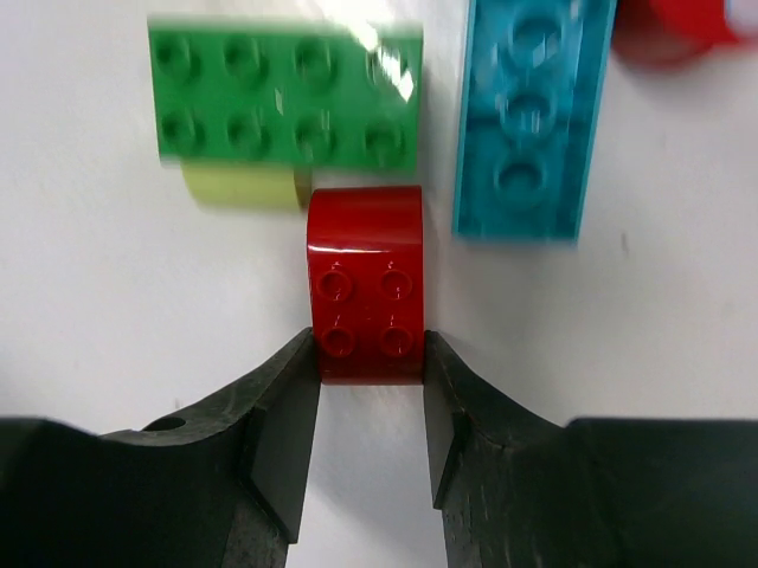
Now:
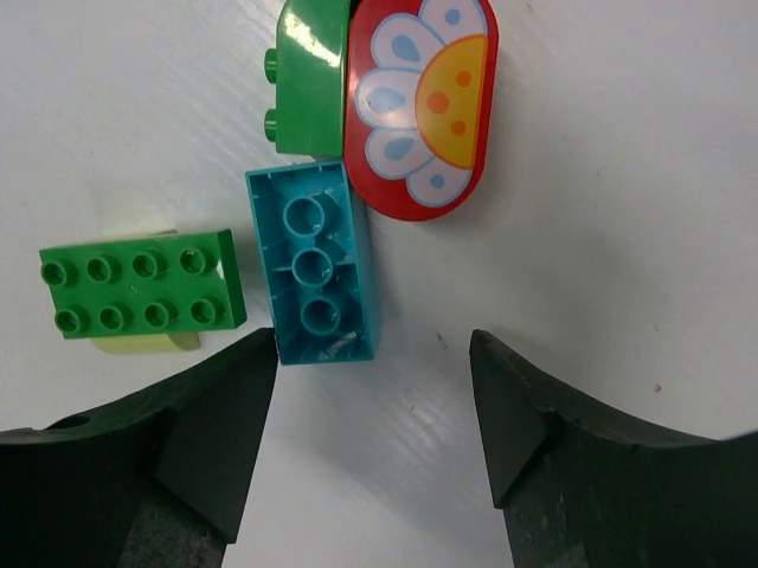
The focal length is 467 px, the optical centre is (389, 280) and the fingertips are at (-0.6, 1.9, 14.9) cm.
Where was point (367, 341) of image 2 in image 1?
[575, 226]
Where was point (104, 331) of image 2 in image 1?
[228, 153]
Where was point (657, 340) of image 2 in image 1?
out of view
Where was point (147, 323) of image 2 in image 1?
[294, 150]
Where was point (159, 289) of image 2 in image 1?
[319, 103]
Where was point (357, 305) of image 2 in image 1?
[574, 177]
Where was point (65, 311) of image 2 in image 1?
[175, 114]
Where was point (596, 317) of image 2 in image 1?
out of view
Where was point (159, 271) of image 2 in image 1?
[331, 76]
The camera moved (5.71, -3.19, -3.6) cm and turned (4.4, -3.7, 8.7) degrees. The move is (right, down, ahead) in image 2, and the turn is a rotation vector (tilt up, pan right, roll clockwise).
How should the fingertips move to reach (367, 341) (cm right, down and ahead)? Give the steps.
Match in image 1: (575, 226)
Lens distortion: small
With the camera's turn undone = (575, 226) rotated by (-4.4, 3.7, -8.7) degrees = (601, 231)
Disparity in x = 601 − 367 = 234 px
Pixels from centre = 601 − 389 = 212 px
Depth = (focal length × move right − pixels from centre × move ahead) ÷ disparity = (467 × 5.71 − 212 × (-3.6)) ÷ 234 = (2666.57 − (-763.2)) ÷ 234 = 3429.77 ÷ 234 = 14.7 cm
Right of the camera = (x − centre x) × depth ÷ focal length = (367 − 389) × 14.7 ÷ 467 = -0.7 cm
Down from the camera = (y − centre y) × depth ÷ focal length = (341 − 280) × 14.7 ÷ 467 = 1.9 cm
Offset = (right, down, depth) − fingertips = (-0.7, 1.9, 14.7) − (-0.6, 1.9, 14.9) = (-0.1, 0.0, -0.2) cm
Would closing now pinch that exact spot? yes
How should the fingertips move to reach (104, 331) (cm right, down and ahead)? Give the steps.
Match in image 1: (228, 153)
Lens distortion: small
With the camera's turn undone = (228, 153) rotated by (-4.4, 3.7, -8.7) degrees = (249, 215)
Disparity in x = 249 − 104 = 145 px
Pixels from centre = 249 − 389 = -140 px
Depth = (focal length × move right − pixels from centre × move ahead) ÷ disparity = (467 × 5.71 − (-140) × (-3.6)) ÷ 145 = (2666.57 − 504) ÷ 145 = 2162.57 ÷ 145 = 14.9 cm
Right of the camera ≈ -9.2 cm
Down from the camera ≈ 1.7 cm
Offset = (right, down, depth) − fingertips = (-9.2, 1.7, 14.9) − (-0.6, 1.9, 14.9) = (-8.6, -0.2, 0.0) cm
Would closing now pinch that exact spot? no
